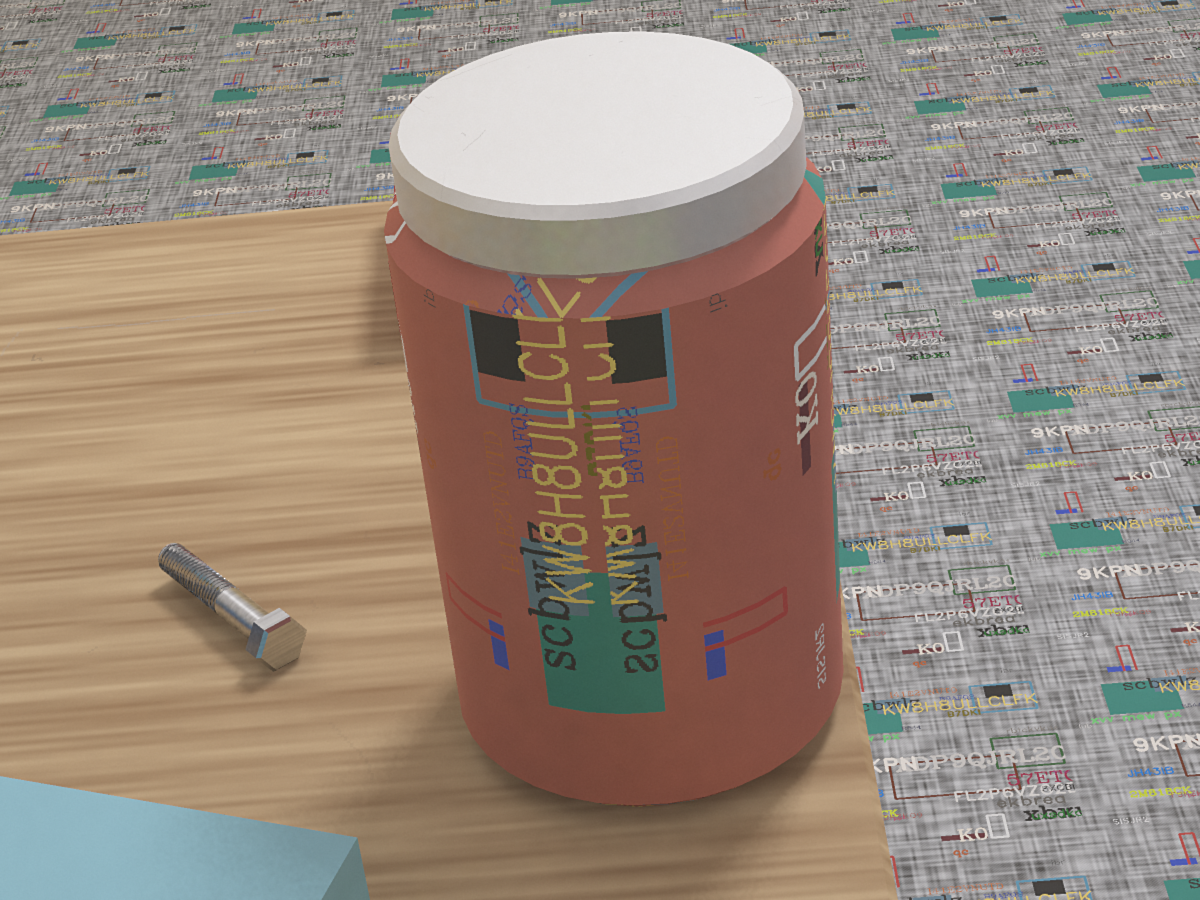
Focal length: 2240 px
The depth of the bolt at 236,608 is 53 cm.
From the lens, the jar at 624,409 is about 41 cm away.
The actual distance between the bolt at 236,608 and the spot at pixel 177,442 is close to 10 cm.
